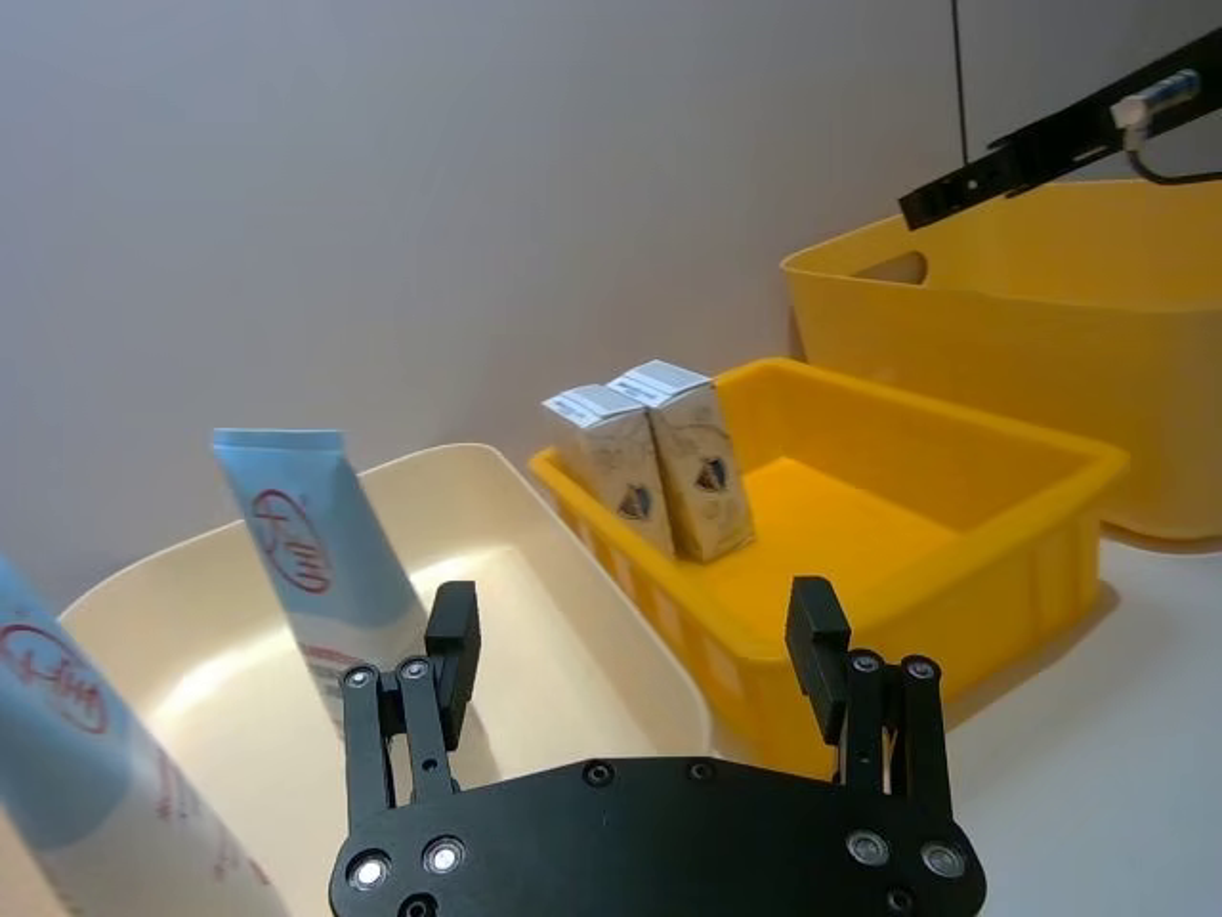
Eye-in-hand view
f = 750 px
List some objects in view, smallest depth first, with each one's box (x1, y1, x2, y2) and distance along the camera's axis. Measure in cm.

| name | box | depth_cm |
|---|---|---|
| light blue tube | [214, 430, 426, 722] | 23.8 |
| large yellow bin | [783, 181, 1222, 539] | 30.4 |
| small beige carton | [542, 384, 674, 556] | 37.4 |
| small beige carton | [607, 359, 754, 562] | 39.8 |
| yellow plastic basket | [531, 359, 1127, 774] | 41.7 |
| cream plastic bin | [0, 445, 710, 917] | 44.4 |

